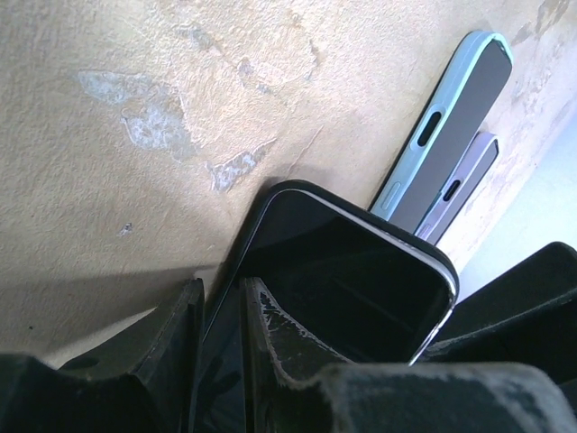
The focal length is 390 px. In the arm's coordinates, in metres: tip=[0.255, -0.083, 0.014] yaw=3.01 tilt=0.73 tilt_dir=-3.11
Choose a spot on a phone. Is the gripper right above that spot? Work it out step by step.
Phone: pixel (480, 155)
Spot straight below the gripper: (209, 272)
Offset right in the picture ≈ 0.253 m
Offset up in the picture ≈ -0.043 m, after correcting for the viewing angle (in raw pixels, the point is above the landing spot)
Picture right, in the arm's axes = (cos(yaw), sin(yaw)) = (cos(3.01), sin(3.01)) = (-0.991, 0.131)
Picture up, in the arm's axes = (-sin(yaw), cos(yaw)) = (-0.131, -0.991)
Move = offset right × picture right + offset up × picture up = 0.253 × (-0.991, 0.131) + (-0.043) × (-0.131, -0.991) = (-0.245, 0.076) m
Goal = tip + move = (0.255, -0.083) + (-0.245, 0.076) = (0.010, -0.007) m
Length of the move = √((-0.245)² + 0.076²) = 0.257 m
Lined up (within 0.02 m)? 0.257 ≥ 0.02, so no
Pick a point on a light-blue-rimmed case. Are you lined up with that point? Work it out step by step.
Light-blue-rimmed case: pixel (478, 40)
Spot straight below the gripper: (209, 272)
Offset right in the picture ≈ 0.164 m
Offset up in the picture ≈ 0.059 m
Picture right, in the arm's axes = (cos(yaw), sin(yaw)) = (cos(3.01), sin(3.01)) = (-0.991, 0.131)
Picture up, in the arm's axes = (-sin(yaw), cos(yaw)) = (-0.131, -0.991)
Move = offset right × picture right + offset up × picture up = 0.164 × (-0.991, 0.131) + 0.059 × (-0.131, -0.991) = (-0.170, -0.037) m
Goal = tip + move = (0.255, -0.083) + (-0.170, -0.037) = (0.085, -0.120) m
Length of the move = √((-0.170)² + (-0.037)²) = 0.174 m
Lined up (within 0.02 m)? 0.174 ≥ 0.02, so no
